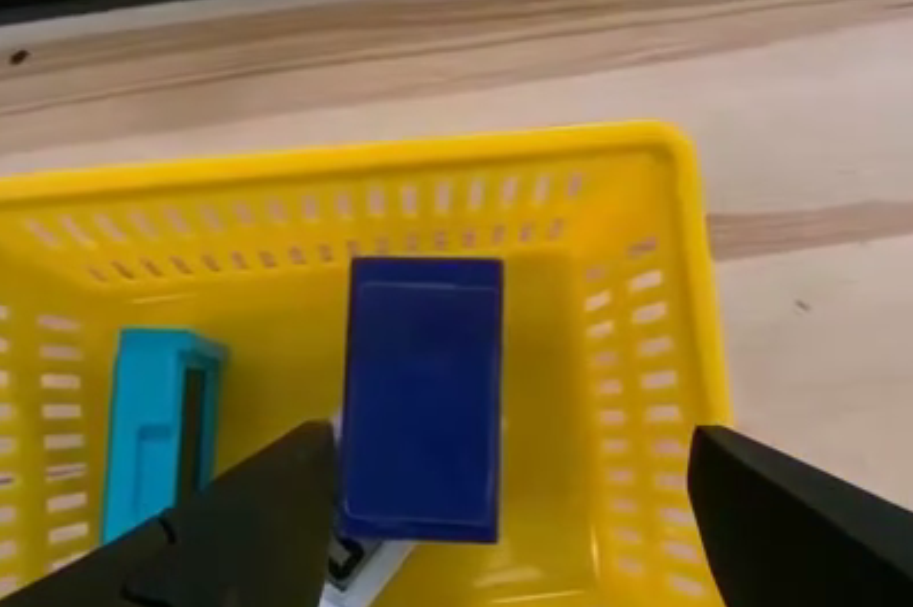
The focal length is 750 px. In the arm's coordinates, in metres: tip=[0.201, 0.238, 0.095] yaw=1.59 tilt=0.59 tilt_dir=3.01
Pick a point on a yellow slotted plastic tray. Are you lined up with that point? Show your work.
Yellow slotted plastic tray: pixel (647, 380)
Where the gripper would land: (475, 483)
Offset right in the image ≈ 0.038 m
Offset up in the image ≈ 0.022 m
Image right, in the arm's axes = (cos(yaw), sin(yaw)) = (cos(1.59), sin(1.59)) = (-0.019, 1.000)
Image up, in the arm's axes = (-sin(yaw), cos(yaw)) = (-1.000, -0.019)
Move = offset right · image right + offset up · image up = 0.038 · (-0.019, 1.000) + 0.022 · (-1.000, -0.019) = (-0.023, 0.038) m
Goal = tip + move = (0.201, 0.238) + (-0.023, 0.038) = (0.178, 0.276) m
Length of the move = √((-0.023)² + 0.038²) = 0.044 m
Lined up (within 0.02 m)? 0.044 ≥ 0.02, so no
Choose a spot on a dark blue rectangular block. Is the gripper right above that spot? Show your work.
Dark blue rectangular block: pixel (422, 398)
Where the gripper would land: (475, 483)
Offset right in the image ≈ -0.011 m
Offset up in the image ≈ 0.017 m
Image right, in the arm's axes = (cos(yaw), sin(yaw)) = (cos(1.59), sin(1.59)) = (-0.019, 1.000)
Image up, in the arm's axes = (-sin(yaw), cos(yaw)) = (-1.000, -0.019)
Move = offset right · image right + offset up · image up = -0.011 · (-0.019, 1.000) + 0.017 · (-1.000, -0.019) = (-0.017, -0.011) m
Goal = tip + move = (0.201, 0.238) + (-0.017, -0.011) = (0.184, 0.227) m
Length of the move = √((-0.017)² + (-0.011)²) = 0.02025 m
Lined up (within 0.02 m)? 0.02025 ≥ 0.02, so no
